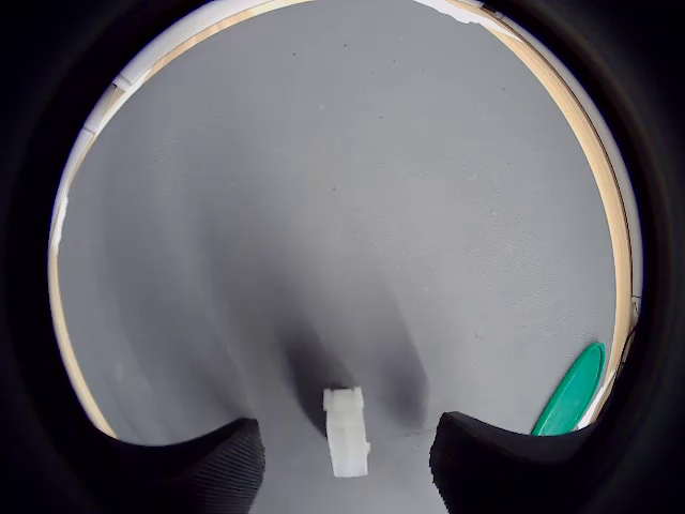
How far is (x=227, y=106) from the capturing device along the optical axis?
0.294 feet

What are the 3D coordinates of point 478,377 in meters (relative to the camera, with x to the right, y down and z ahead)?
(0.048, 0.040, 0.091)

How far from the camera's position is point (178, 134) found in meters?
0.09

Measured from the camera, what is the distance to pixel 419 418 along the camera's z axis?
90 mm

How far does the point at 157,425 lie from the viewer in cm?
8.5

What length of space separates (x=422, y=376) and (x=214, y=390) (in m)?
0.07

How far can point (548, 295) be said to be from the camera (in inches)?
3.67

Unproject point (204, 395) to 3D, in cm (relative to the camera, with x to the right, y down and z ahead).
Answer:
(-5.1, 4.7, 8.7)

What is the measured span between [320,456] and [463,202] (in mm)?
104

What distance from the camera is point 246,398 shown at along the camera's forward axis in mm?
88

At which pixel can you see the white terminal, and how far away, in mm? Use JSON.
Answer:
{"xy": [348, 432], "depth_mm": 68}

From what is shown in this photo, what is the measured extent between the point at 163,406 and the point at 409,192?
0.13 meters

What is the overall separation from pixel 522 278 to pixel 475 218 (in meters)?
0.03

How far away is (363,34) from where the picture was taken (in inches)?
3.64

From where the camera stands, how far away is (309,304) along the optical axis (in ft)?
0.29
